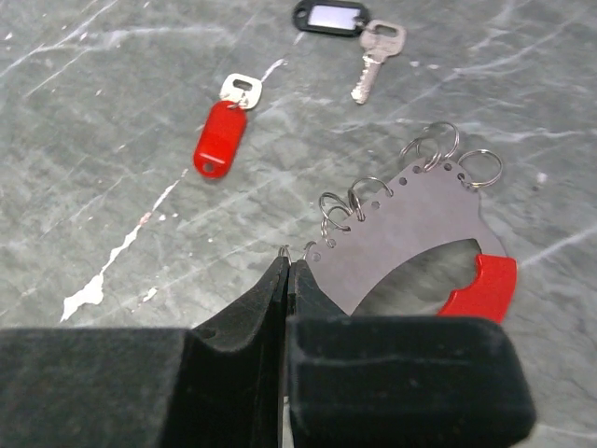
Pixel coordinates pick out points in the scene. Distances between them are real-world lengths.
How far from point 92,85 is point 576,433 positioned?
345 mm

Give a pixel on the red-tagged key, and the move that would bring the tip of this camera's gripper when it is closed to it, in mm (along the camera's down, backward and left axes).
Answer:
(222, 135), offset (-68, -69, 46)

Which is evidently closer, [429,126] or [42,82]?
[429,126]

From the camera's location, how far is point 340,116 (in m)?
0.214

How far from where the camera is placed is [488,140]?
0.196m

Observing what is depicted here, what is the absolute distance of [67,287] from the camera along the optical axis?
232 millimetres

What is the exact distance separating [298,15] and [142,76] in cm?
11.2

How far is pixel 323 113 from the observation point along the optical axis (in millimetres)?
217

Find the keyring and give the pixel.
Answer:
(410, 233)

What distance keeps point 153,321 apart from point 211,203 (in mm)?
78

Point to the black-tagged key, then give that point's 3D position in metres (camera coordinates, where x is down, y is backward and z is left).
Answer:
(371, 58), at (-0.096, -0.216, -0.039)

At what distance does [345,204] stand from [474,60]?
109 mm

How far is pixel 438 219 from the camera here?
0.604 ft

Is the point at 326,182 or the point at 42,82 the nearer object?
the point at 326,182

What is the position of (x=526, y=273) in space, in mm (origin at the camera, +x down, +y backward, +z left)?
(26, -182, -111)

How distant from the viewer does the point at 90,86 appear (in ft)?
0.832

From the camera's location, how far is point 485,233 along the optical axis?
0.184 m

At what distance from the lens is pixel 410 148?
0.667 ft

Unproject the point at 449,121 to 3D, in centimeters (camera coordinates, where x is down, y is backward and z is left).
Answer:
(-5.5, -20.1, -7.9)

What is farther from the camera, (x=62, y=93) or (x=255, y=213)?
(x=62, y=93)
